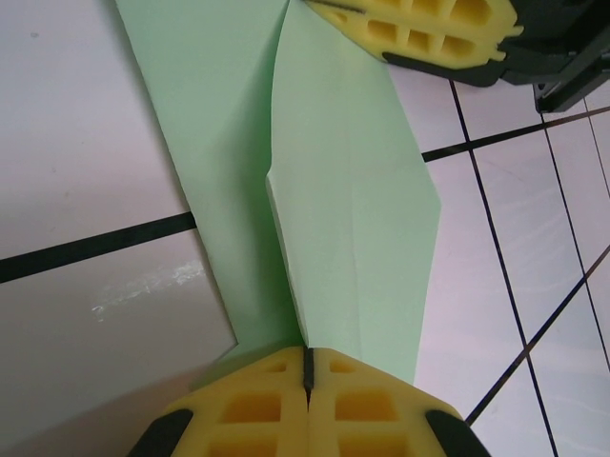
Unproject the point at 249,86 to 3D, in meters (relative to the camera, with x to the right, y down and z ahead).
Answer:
(-0.014, -0.039, 0.101)

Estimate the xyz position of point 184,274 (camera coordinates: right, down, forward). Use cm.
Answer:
(-2.7, 1.0, 8.4)

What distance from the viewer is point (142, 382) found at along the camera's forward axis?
76mm

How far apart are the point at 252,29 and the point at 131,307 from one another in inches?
3.11

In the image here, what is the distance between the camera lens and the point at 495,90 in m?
0.196

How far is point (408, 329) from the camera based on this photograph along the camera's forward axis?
127mm

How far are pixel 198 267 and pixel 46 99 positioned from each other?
0.045 m

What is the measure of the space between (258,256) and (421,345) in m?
0.071

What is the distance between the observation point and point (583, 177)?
0.869 feet

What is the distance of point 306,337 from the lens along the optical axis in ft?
0.315

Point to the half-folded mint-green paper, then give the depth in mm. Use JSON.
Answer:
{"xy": [353, 190], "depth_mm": 118}

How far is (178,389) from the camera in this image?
80 mm

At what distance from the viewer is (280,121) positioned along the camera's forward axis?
0.102 m

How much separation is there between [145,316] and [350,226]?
2.47 inches

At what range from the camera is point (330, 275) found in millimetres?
105

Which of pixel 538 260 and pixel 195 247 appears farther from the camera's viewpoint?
pixel 538 260

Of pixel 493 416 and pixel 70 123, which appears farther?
pixel 493 416

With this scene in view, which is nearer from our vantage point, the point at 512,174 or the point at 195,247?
the point at 195,247
